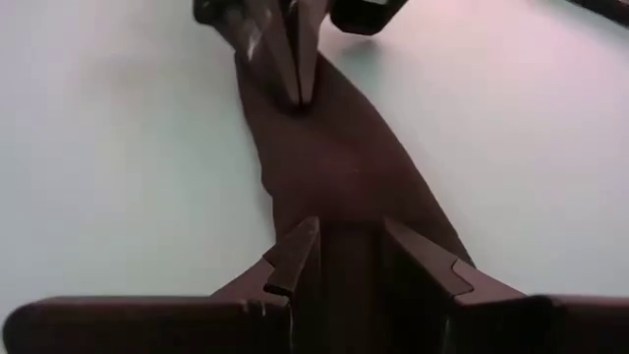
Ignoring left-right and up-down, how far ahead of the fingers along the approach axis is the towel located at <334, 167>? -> 3.4 cm in the pointing direction.
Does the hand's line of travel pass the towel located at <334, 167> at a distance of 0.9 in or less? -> Yep.
